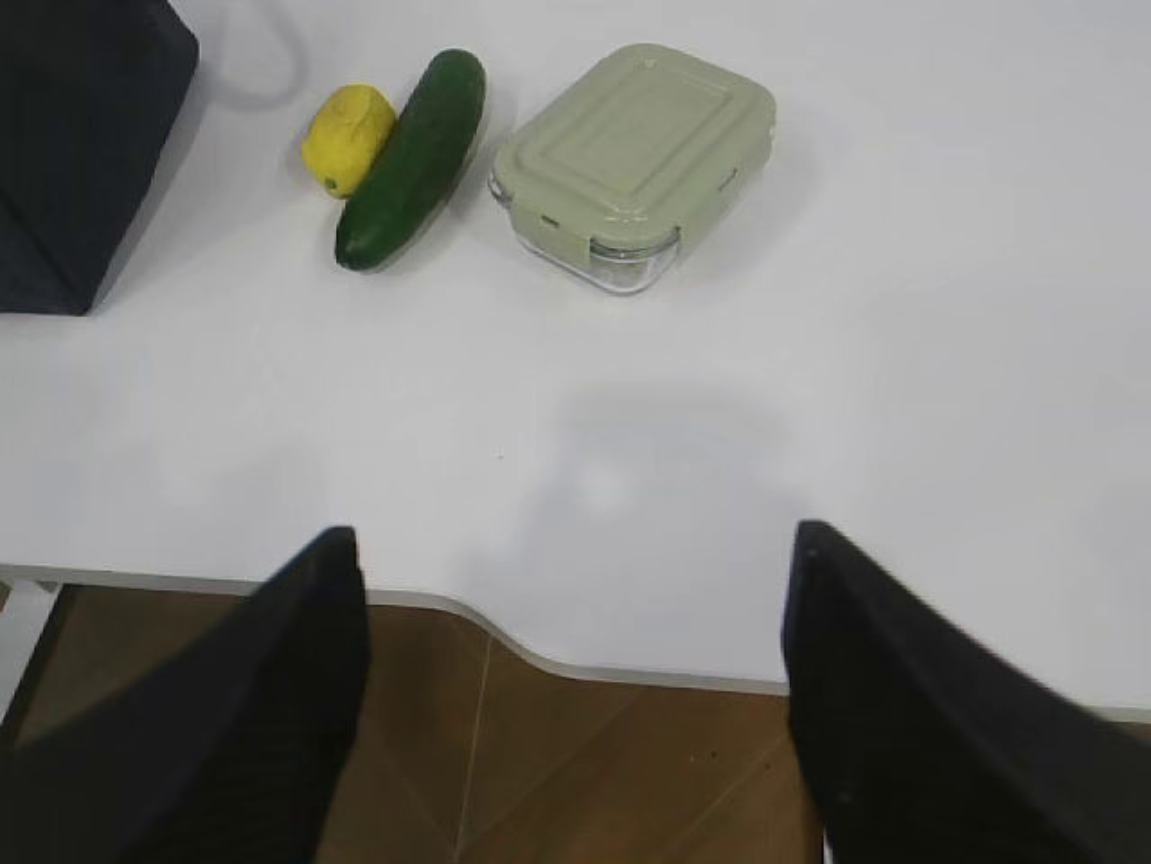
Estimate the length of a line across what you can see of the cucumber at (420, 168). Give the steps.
Physical size ≈ 3.8 cm
Opposite edges: (385, 147), (450, 186)
Size in pixels = sqrt((450 - 385)^2 + (186 - 147)^2) = 76 px
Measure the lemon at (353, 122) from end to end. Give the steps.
Physical size ≈ 5.9 cm
Opposite edges: (320, 181), (373, 87)
Size in pixels = sqrt((373 - 320)^2 + (181 - 87)^2) = 108 px
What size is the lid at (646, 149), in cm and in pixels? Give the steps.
Physical size ≈ 13.5 cm
Opposite edges: (535, 242), (735, 75)
Size in pixels = sqrt((735 - 535)^2 + (242 - 75)^2) = 261 px
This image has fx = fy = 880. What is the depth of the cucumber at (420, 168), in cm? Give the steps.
Depth = focal length * physical size / size in pixels = 880 * 3.8 / 76 = 44.0 cm
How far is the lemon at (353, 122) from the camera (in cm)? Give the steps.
Depth = focal length * physical size / size in pixels = 880 * 5.9 / 108 = 48.1 cm
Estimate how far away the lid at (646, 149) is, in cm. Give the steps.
Depth = focal length * physical size / size in pixels = 880 * 13.5 / 261 = 45.5 cm
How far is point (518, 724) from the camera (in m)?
1.20
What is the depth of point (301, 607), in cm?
9.3
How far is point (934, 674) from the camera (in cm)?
8.1
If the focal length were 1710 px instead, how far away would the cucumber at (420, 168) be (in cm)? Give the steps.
Depth = focal length * physical size / size in pixels = 1710 * 3.8 / 76 = 85.5 cm
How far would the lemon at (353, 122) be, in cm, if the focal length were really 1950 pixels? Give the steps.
Depth = focal length * physical size / size in pixels = 1950 * 5.9 / 108 = 106.5 cm
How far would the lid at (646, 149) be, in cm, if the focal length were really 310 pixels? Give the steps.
Depth = focal length * physical size / size in pixels = 310 * 13.5 / 261 = 16.0 cm
